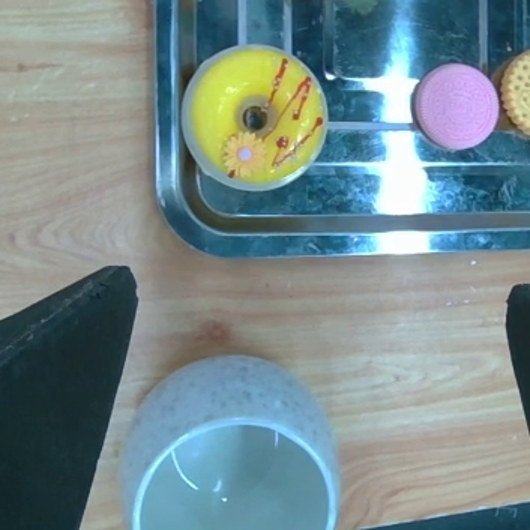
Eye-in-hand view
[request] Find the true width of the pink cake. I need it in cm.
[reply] 4.6
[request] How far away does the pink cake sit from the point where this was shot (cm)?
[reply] 34.0
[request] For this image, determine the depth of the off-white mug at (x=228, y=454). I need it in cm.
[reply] 32.8
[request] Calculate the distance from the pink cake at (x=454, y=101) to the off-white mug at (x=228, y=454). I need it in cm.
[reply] 21.5
